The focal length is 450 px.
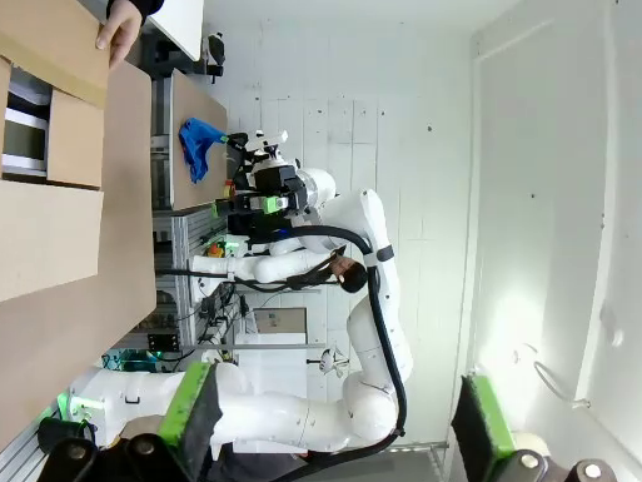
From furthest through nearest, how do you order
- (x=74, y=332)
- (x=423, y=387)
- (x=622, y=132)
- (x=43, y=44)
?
(x=423, y=387)
(x=622, y=132)
(x=74, y=332)
(x=43, y=44)

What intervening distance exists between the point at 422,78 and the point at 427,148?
1.758 feet

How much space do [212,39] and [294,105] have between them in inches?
30.44

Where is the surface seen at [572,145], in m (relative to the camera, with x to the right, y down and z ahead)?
(1.273, -0.496, 2.034)

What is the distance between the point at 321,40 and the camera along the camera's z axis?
10.245 feet

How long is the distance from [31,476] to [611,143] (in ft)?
7.57

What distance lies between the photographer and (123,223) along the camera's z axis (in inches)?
35.64

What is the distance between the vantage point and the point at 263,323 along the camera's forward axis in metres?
2.67

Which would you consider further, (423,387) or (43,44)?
(423,387)

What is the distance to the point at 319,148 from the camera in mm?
3264

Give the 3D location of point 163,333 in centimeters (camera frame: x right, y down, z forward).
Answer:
(-73.9, 42.8, 201.1)

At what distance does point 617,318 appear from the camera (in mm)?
1674

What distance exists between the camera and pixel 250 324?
2.87 m

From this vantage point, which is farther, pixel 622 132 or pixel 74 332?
pixel 622 132

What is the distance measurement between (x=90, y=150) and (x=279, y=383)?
166.1 cm

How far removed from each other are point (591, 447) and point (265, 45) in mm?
3227

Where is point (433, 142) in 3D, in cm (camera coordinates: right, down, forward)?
(84.5, -74.8, 330.1)

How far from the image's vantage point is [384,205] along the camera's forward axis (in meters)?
3.36

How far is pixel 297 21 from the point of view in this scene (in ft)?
10.13

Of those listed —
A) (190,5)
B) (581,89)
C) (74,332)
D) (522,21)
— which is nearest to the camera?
(74,332)

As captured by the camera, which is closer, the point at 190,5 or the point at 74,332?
the point at 74,332

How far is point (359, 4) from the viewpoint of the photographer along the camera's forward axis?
2.80 m

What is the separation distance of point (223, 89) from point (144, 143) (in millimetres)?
2320
